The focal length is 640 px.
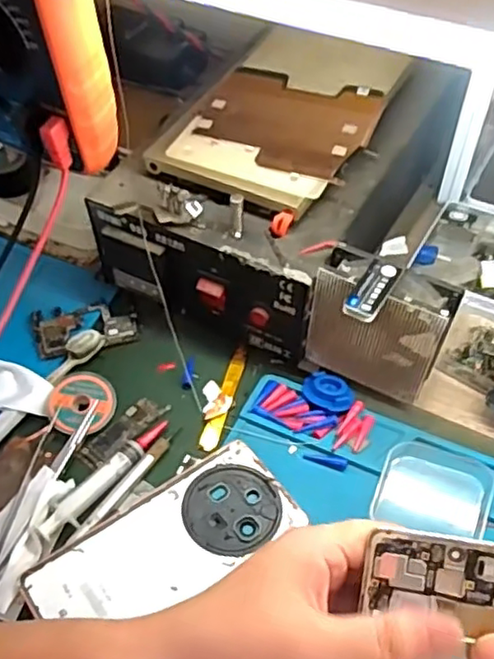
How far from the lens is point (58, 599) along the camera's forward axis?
0.333 metres

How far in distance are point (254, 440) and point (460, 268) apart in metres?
0.224

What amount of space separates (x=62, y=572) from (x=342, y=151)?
0.307 meters

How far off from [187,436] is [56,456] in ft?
0.281

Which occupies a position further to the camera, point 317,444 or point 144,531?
point 317,444

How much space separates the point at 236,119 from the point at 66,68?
0.152 metres

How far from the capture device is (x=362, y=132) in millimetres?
443

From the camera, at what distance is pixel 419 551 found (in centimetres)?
26.7

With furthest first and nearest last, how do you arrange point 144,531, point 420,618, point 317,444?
point 317,444 > point 144,531 > point 420,618

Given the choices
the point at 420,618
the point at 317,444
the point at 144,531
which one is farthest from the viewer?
the point at 317,444

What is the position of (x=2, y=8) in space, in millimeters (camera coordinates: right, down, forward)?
(-110, -137, 313)

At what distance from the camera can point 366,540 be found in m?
0.272

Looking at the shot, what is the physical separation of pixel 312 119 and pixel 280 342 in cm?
14.5

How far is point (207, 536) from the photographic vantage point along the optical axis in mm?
362

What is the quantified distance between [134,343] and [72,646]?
0.252 meters

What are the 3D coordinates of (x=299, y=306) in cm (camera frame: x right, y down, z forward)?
(3.1, -1.0, 40.2)

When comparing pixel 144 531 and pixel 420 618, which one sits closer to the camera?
pixel 420 618

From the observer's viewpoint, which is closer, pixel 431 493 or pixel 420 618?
pixel 420 618

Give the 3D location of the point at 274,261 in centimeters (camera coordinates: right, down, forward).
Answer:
(1.6, -3.5, 39.5)

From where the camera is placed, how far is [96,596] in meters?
0.336

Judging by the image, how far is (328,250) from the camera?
15.83 inches

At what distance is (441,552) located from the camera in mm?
266

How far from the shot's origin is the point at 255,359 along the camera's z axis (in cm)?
45.7
